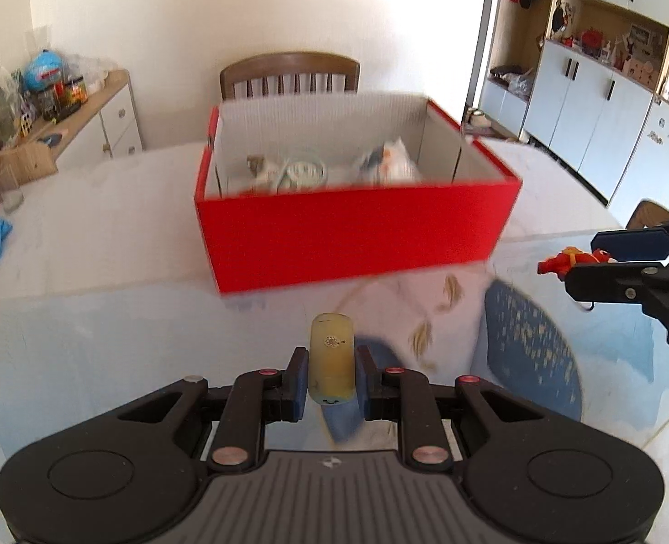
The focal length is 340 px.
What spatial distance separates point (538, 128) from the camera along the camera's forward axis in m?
2.142

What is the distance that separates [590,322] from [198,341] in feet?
1.321

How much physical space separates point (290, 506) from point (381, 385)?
62 millimetres

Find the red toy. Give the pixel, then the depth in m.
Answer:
(562, 261), 0.154 m

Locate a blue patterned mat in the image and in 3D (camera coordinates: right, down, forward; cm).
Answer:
(530, 343), at (18.7, 6.7, 28.2)

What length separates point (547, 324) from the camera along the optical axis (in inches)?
11.71

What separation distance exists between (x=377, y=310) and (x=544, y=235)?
27.5cm

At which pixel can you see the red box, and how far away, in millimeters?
[352, 229], 273 millimeters

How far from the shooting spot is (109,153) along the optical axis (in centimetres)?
75.2

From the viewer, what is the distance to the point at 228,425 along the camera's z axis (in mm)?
72

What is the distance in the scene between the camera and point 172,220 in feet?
1.242

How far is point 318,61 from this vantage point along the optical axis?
3.157 ft

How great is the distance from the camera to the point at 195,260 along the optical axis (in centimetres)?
33.5

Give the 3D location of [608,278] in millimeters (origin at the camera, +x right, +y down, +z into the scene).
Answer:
(133, 3, 126)

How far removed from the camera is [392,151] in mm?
351

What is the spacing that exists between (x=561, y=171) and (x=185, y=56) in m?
1.126

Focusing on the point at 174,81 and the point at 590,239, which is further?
the point at 174,81

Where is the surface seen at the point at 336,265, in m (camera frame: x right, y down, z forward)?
(0.002, -0.006, 0.306)

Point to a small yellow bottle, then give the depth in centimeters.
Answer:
(331, 361), 14.6 centimeters

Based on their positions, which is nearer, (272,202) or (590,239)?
(272,202)

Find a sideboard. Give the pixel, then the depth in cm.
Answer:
[60,129], 57.1 cm

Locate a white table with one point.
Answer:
[83,242]

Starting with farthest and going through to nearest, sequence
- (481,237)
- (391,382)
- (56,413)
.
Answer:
(481,237)
(56,413)
(391,382)
